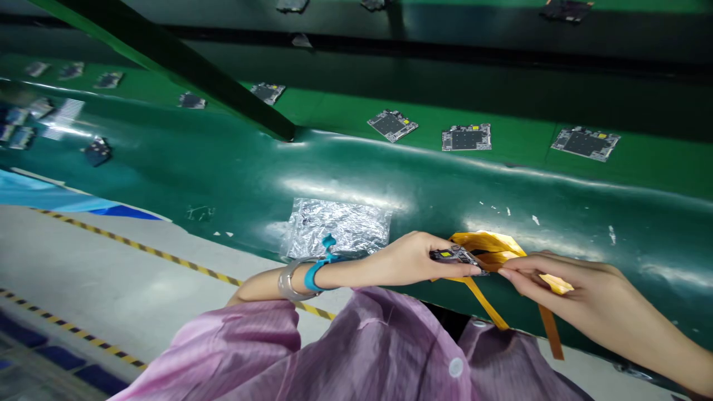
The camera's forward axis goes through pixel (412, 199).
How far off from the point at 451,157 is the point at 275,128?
0.34m

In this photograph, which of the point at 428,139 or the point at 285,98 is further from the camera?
the point at 285,98

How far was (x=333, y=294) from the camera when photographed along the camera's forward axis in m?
1.04

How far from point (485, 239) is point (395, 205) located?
0.566ft

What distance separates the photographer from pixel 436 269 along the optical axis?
18.8 centimetres

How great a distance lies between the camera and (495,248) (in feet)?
0.95

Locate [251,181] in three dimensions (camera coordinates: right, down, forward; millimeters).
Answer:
(-350, -52, 379)

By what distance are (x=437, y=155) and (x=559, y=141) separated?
8.79 inches

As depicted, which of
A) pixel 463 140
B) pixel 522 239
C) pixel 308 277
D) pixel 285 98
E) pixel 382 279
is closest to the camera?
pixel 382 279

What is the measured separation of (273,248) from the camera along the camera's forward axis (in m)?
0.34

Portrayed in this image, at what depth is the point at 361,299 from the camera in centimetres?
36.8

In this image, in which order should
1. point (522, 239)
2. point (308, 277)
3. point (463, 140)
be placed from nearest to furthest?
point (308, 277) → point (522, 239) → point (463, 140)

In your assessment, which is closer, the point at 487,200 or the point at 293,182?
the point at 487,200

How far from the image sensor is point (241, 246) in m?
0.36

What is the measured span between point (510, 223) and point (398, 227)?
0.19m

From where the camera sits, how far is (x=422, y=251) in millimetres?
194

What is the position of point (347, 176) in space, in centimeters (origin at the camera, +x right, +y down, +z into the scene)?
(-12.8, -6.0, 34.4)

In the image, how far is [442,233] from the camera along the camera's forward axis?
307 millimetres

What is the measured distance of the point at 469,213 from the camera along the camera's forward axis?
1.003 ft

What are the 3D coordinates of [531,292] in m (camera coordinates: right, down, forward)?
(0.111, 0.114, 0.161)

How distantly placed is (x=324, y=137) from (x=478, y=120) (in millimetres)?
329

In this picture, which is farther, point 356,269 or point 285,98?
point 285,98

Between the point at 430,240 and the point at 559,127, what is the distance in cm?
37.5
